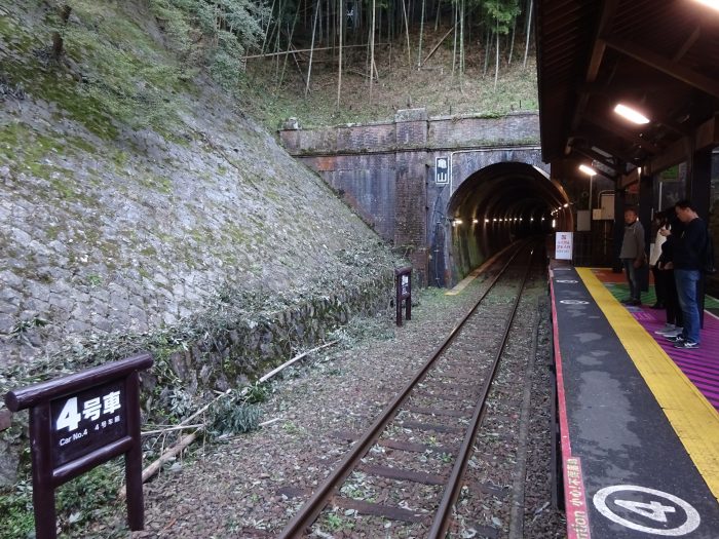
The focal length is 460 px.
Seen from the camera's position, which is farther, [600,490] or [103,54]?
[103,54]

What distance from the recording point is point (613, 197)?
47.3 feet

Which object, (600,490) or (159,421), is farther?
(159,421)

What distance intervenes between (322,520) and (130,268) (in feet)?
12.8

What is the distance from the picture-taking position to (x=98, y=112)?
25.9ft

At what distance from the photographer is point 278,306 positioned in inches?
292

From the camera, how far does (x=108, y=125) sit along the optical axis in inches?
312

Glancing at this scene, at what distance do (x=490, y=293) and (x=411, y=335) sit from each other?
6700 millimetres

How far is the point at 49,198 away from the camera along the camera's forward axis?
5746 mm

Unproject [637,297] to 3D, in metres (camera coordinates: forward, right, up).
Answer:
(8.05, 4.83, -0.48)

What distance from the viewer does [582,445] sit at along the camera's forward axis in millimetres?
3320

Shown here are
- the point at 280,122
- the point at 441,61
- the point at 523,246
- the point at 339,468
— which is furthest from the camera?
the point at 523,246

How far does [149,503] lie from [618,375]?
4.56m

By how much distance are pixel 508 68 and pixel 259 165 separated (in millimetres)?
18915

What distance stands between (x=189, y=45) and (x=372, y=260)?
6.80 metres

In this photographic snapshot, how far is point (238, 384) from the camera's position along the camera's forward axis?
19.9ft

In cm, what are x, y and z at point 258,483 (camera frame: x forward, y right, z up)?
(421, -92, -194)

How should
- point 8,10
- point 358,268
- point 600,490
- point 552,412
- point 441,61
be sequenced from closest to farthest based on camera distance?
point 600,490
point 552,412
point 8,10
point 358,268
point 441,61

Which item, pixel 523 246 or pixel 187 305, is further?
pixel 523 246

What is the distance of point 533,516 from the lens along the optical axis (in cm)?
379

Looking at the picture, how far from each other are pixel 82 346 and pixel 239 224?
15.6 ft

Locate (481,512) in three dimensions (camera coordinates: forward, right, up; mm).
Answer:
(3848, 1011, -2022)

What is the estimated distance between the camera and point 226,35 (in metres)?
11.2
